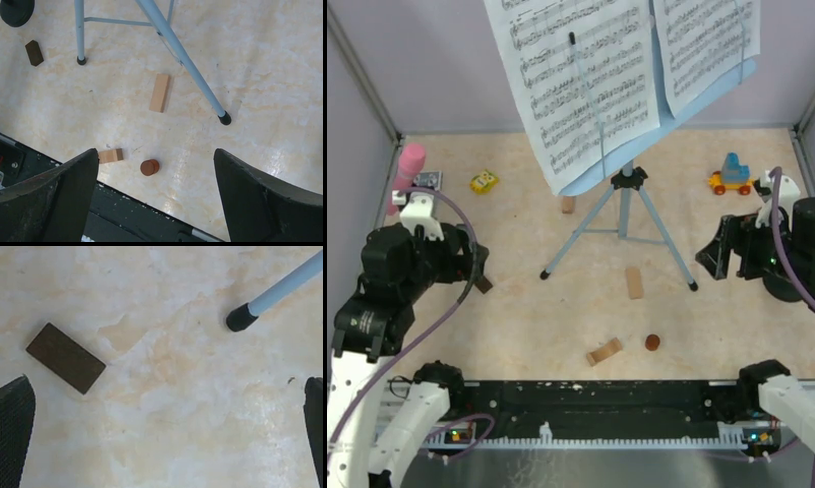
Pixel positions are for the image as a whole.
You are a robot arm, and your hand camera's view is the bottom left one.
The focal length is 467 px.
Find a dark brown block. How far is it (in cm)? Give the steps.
Position in the image: (65, 358)
Edge pixels: (35, 335), (94, 380)
Size in pixels = √((94 - 35)² + (380 - 335)²) = 74 px
Physical size ≈ 6.0 cm
Distance from the camera = focal length × physical size / size in pixels = 467 × 6.0 / 74 = 37.9 cm
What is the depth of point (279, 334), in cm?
42.9
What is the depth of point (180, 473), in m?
0.388
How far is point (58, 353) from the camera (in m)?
0.377
